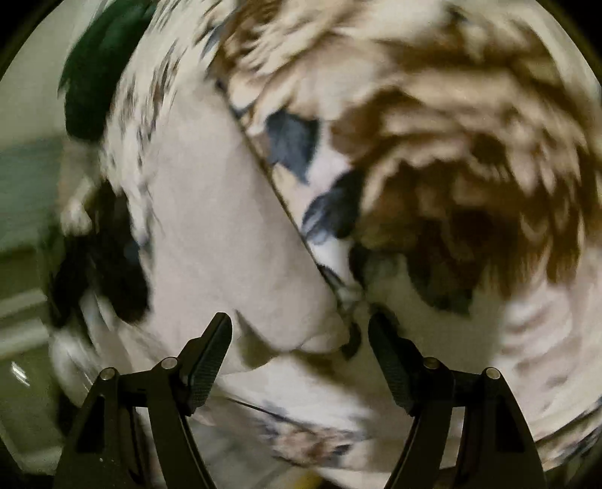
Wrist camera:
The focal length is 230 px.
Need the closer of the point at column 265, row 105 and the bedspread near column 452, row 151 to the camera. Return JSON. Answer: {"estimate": "bedspread near column 452, row 151"}
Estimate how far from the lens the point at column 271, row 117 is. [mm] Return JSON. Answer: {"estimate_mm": 144}
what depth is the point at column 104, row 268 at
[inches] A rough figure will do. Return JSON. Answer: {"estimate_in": 17}
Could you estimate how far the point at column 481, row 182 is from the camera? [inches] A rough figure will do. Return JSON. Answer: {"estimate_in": 3}
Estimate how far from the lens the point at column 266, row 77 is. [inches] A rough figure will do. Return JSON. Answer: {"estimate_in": 5}
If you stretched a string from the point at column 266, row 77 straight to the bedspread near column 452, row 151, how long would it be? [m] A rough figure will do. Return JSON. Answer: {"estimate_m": 0.14}
